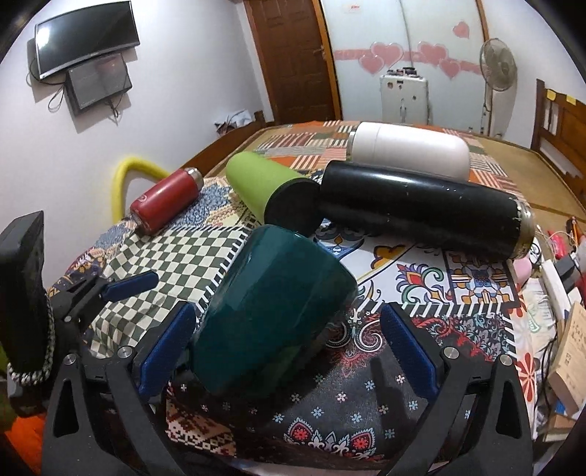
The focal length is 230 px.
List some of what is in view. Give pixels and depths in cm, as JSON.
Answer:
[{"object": "white flask", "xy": [410, 150], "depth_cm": 18.6}, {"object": "black flask", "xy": [425, 208], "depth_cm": 15.1}, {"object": "dark teal cup", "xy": [278, 318], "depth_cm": 9.4}]

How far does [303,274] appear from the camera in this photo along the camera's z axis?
95mm

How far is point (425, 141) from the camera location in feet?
0.59

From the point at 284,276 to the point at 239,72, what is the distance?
8.820 feet

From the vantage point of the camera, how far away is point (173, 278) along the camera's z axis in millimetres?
218

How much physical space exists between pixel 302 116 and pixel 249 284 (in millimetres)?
2883

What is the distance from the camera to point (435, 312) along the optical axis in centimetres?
13.5

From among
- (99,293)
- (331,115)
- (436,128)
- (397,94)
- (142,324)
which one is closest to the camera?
(99,293)

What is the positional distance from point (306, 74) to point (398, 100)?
4.489 ft

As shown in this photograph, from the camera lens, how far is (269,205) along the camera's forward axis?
0.18 meters

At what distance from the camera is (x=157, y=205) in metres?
0.28

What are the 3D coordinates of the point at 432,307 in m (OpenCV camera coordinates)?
(0.109, 0.048, 0.139)

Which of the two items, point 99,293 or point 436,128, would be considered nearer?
point 99,293

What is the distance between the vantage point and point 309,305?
96 millimetres

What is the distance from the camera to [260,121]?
1.30 metres

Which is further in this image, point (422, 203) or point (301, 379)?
point (422, 203)

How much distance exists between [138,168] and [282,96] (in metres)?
2.04

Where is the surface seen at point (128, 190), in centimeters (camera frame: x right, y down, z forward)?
(-94.2, -30.9, 108.2)
